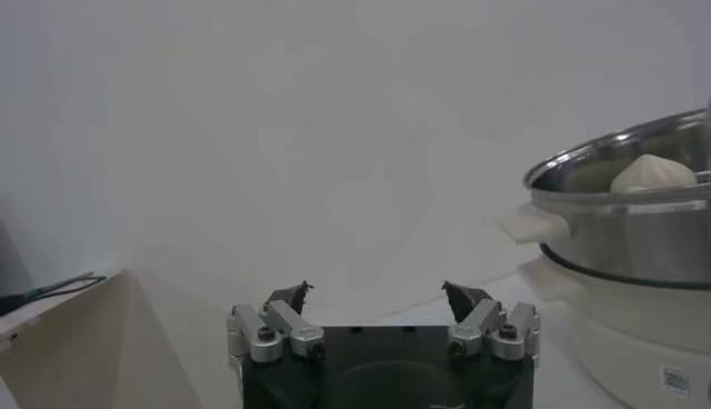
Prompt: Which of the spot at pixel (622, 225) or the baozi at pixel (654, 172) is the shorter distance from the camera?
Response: the spot at pixel (622, 225)

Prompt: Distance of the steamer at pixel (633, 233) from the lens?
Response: 26.2 cm

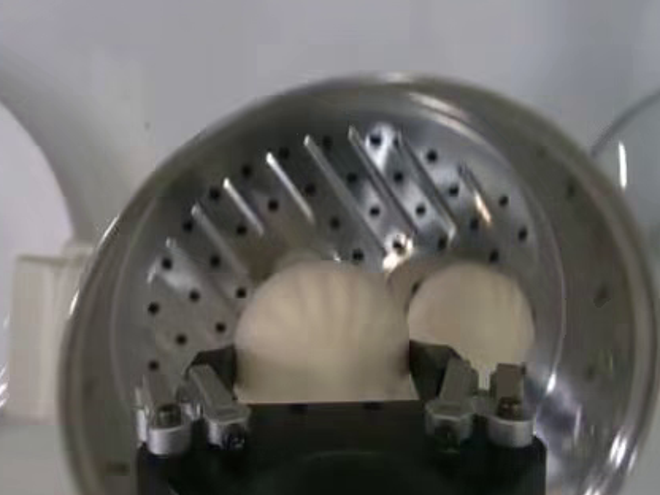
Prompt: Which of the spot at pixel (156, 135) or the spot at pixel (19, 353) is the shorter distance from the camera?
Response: the spot at pixel (19, 353)

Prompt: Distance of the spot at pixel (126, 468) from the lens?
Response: 28.0 cm

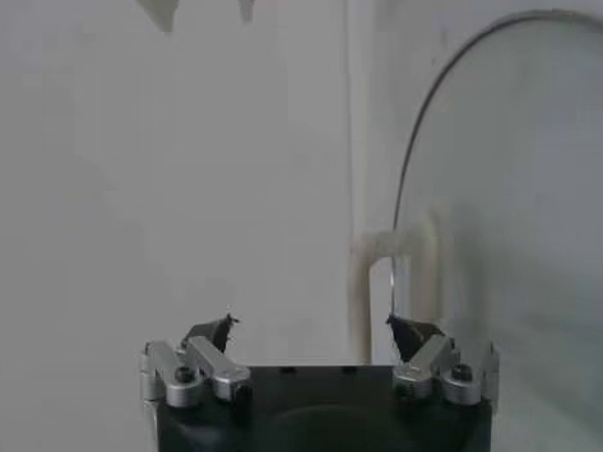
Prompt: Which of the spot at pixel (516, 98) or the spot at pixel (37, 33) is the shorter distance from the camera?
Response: the spot at pixel (516, 98)

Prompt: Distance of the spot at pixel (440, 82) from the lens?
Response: 28.6 cm

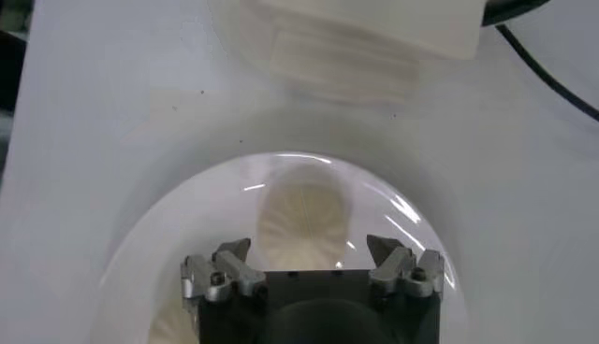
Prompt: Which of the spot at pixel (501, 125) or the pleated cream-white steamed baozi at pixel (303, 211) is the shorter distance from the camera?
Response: the pleated cream-white steamed baozi at pixel (303, 211)

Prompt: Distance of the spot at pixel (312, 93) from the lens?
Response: 30.8 cm

